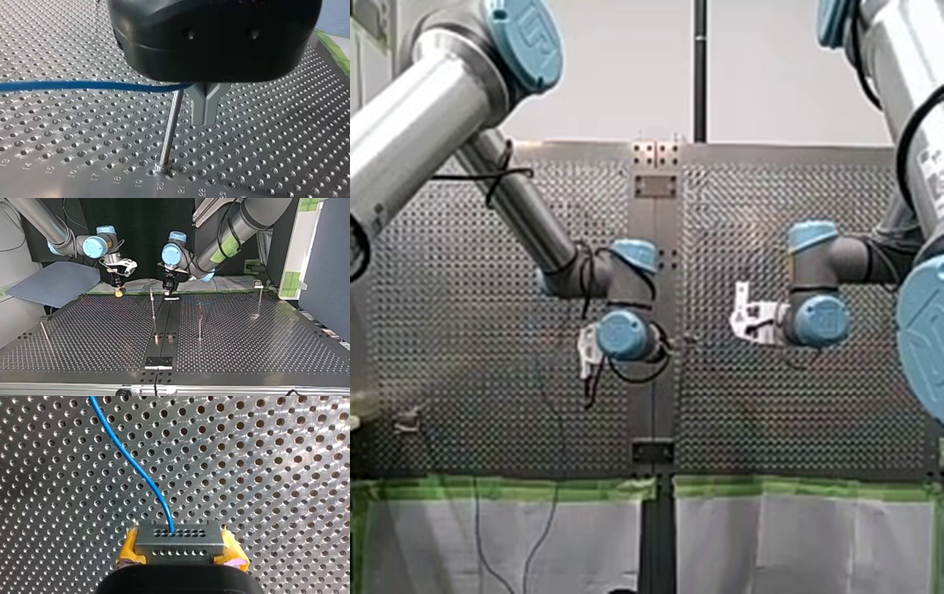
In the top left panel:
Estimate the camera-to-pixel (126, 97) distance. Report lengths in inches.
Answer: 14.8 inches
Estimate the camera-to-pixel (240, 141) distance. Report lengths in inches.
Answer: 13.4 inches
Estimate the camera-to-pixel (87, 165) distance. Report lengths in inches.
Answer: 10.8 inches
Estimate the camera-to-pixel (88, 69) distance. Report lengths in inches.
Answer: 16.5 inches
